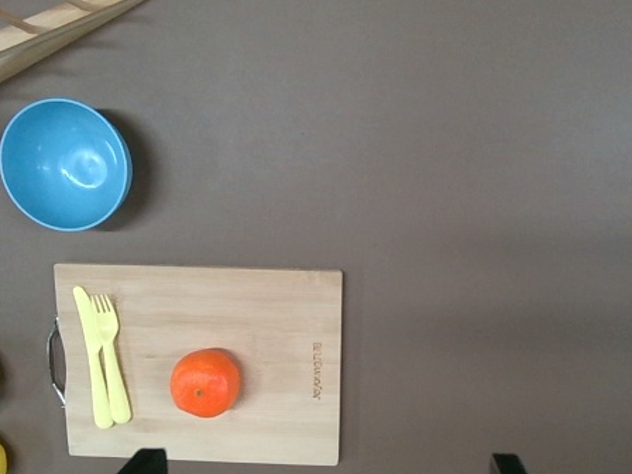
camera-to-point column 129, row 141 distance: 63.9 centimetres
point column 543, row 215 / point column 171, row 234 distance: 42.6 centimetres
point column 248, row 7 camera distance: 61.0 centimetres
point column 248, row 7 to point column 129, row 141 dist: 19.7 centimetres
measured distance point column 17, row 260 to point column 447, row 459: 56.4 centimetres
point column 17, row 260 camera depth: 66.5 centimetres
point column 409, row 164 observed depth: 61.1 centimetres
distance from camera to point column 447, row 459: 64.3 centimetres
